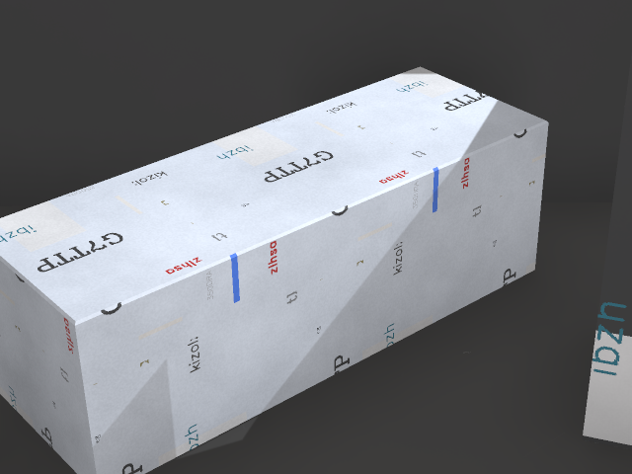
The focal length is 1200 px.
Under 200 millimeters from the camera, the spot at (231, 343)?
No.

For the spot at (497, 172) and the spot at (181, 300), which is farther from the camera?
The spot at (497, 172).

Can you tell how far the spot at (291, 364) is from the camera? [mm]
422 millimeters.

